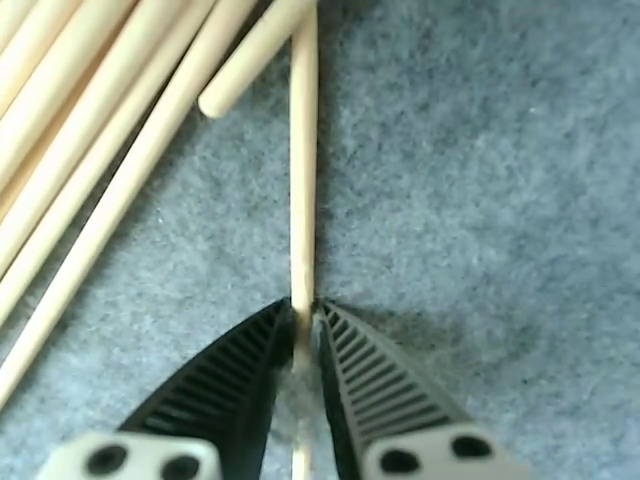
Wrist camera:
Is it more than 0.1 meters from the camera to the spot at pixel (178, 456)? No
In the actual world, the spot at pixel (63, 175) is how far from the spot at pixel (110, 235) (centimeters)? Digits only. 1.7
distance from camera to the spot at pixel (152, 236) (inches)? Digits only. 4.4
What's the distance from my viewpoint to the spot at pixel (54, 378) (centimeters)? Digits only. 13.5
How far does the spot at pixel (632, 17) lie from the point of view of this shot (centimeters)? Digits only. 8.4
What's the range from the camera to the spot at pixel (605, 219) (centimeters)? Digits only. 10.3
